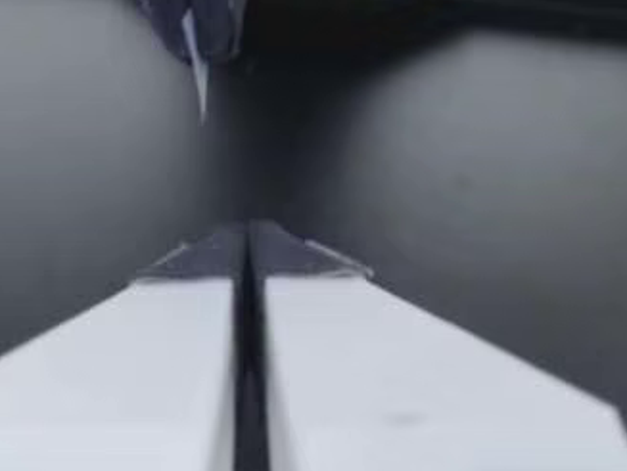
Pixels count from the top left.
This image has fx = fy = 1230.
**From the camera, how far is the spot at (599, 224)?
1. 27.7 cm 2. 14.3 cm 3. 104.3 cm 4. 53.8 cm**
4

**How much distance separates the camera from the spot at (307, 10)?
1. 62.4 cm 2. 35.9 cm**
1

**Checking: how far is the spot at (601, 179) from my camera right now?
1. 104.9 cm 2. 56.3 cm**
2

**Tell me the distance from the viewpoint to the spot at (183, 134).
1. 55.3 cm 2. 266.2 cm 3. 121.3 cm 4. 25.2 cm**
1

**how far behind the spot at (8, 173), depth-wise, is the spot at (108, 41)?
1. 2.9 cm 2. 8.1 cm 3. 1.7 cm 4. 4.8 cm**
2

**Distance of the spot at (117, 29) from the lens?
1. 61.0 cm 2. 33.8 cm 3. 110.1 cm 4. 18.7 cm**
1

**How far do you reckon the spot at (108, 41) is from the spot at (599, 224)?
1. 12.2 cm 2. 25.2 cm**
2

